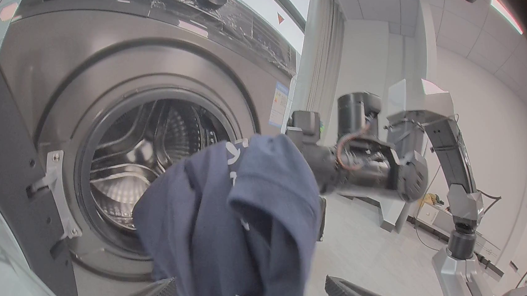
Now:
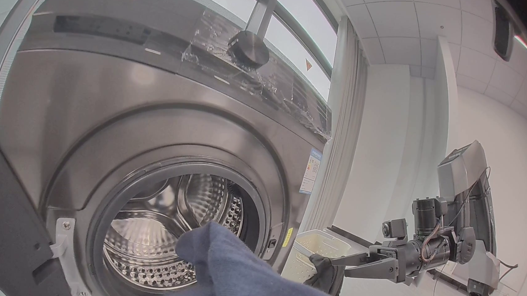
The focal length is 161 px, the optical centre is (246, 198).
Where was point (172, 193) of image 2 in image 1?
[150, 148]
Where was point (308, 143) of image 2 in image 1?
[272, 76]
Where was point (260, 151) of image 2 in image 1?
[226, 81]
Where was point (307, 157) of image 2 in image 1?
[273, 90]
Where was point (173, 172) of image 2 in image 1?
[149, 98]
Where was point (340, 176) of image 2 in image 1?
hidden
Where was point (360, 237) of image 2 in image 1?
hidden
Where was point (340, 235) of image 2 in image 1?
hidden
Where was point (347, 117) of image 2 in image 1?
[322, 70]
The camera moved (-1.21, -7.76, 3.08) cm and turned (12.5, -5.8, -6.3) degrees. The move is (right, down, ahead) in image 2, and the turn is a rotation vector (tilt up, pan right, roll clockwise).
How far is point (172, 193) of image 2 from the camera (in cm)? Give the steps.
Same point in image 1: (150, 148)
Lens distortion: too large to triangulate
Estimated depth ≈ 47.3 cm
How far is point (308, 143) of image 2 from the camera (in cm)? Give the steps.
Same point in image 1: (272, 76)
Lens distortion: too large to triangulate
Estimated depth ≈ 33.3 cm
